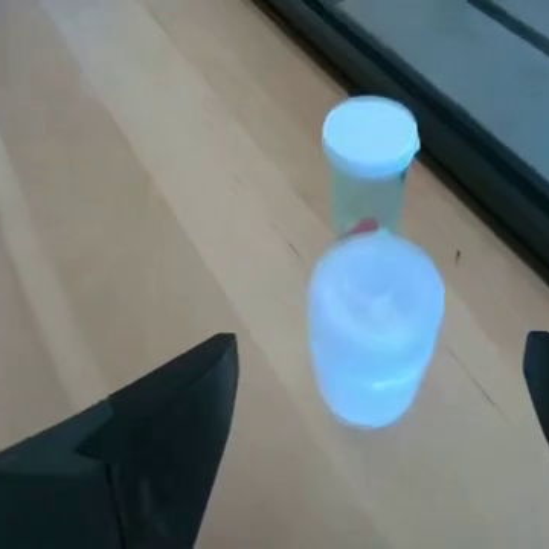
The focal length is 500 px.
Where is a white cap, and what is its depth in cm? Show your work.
Pixel: (369, 124)
Edges: (322, 137), (418, 137)
Apparent size = 418 - 322 = 96 px
Actual size ≈ 2.6 cm
Depth = focal length * actual size / apparent size = 500 * 2.6 / 96 = 13.5 cm
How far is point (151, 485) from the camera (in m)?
0.067
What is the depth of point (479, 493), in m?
0.143
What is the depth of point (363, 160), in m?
0.133
